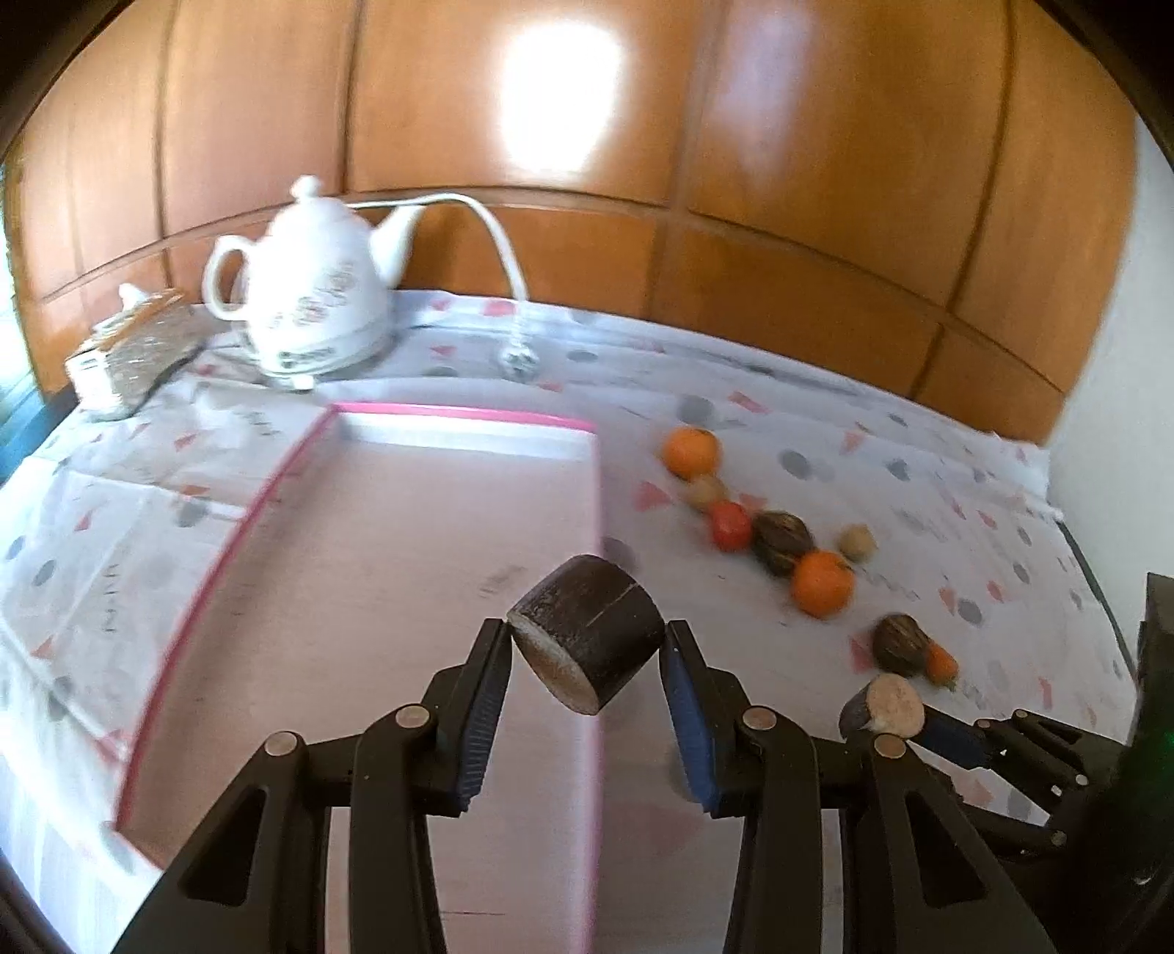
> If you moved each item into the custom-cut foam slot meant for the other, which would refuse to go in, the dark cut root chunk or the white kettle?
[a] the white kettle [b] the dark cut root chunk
a
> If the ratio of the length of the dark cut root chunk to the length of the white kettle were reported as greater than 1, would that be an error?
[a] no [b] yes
b
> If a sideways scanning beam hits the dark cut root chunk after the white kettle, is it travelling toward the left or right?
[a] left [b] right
b
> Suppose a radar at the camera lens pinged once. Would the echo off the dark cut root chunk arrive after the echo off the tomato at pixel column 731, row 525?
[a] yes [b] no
b
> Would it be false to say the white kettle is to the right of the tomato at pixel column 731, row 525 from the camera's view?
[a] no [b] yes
b
